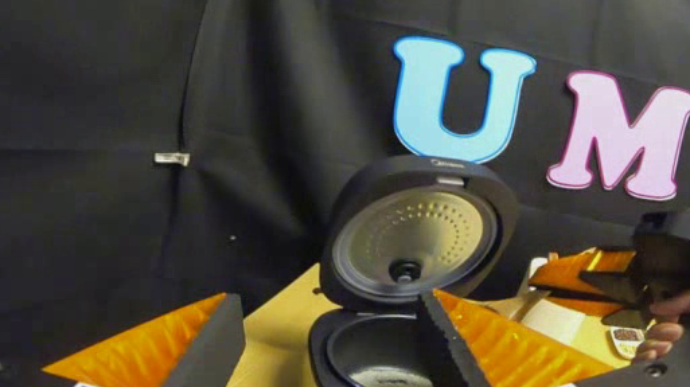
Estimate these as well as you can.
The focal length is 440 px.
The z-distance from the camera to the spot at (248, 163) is 108.8 cm.
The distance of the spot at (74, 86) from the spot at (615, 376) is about 88.8 cm.
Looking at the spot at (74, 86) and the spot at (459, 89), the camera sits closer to the spot at (74, 86).
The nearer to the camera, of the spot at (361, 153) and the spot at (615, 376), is the spot at (615, 376).
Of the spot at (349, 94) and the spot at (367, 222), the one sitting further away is the spot at (349, 94).
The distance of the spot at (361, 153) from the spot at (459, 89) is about 29.0 cm.
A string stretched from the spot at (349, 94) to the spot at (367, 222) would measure 59.2 cm.
